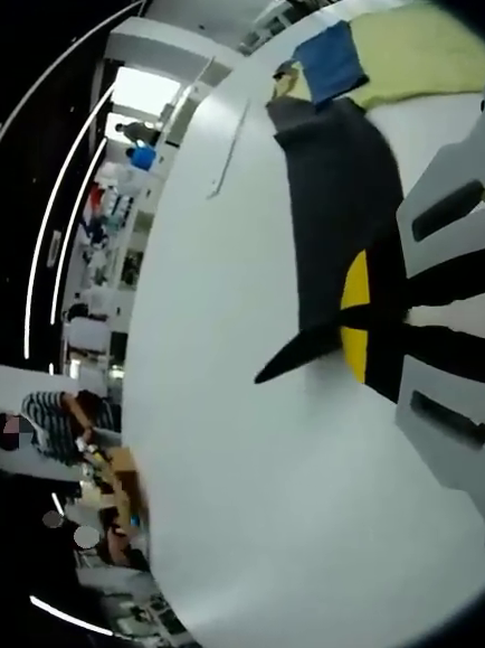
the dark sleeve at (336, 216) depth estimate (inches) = 7
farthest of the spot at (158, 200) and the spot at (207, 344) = spot at (158, 200)
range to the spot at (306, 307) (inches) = 8
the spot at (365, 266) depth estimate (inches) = 3
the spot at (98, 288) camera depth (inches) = 77
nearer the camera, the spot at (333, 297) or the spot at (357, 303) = spot at (357, 303)
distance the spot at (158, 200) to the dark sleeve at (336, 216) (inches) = 90
